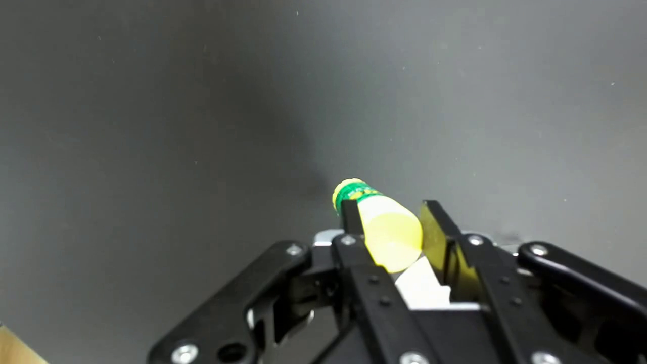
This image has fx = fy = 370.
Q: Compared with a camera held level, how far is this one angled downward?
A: 76 deg
